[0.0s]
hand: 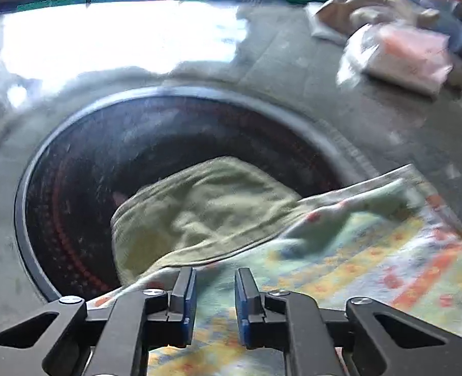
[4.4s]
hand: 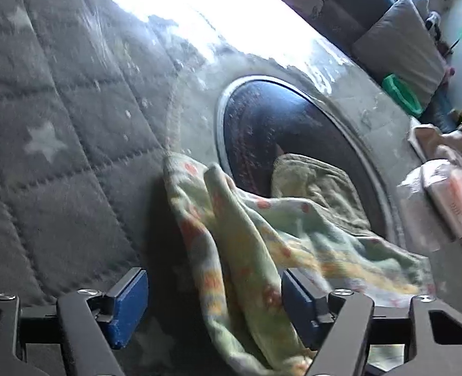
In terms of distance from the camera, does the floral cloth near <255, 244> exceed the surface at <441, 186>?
no
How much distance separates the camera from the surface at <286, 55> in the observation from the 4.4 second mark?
~44 cm
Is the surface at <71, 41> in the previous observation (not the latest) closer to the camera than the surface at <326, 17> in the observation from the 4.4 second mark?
yes
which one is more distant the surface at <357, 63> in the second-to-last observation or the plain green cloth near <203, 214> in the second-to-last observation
the surface at <357, 63> in the second-to-last observation
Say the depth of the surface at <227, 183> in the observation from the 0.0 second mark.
~24 cm
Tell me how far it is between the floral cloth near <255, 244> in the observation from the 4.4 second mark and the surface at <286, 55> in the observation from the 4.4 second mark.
~32 cm
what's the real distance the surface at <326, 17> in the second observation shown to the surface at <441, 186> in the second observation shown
~156 cm
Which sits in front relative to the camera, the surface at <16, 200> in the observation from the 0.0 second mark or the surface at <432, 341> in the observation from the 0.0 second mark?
the surface at <432, 341> in the observation from the 0.0 second mark
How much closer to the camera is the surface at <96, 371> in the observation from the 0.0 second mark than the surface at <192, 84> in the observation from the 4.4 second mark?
23 cm
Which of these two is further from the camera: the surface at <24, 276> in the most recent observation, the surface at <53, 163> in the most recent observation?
the surface at <53, 163> in the most recent observation
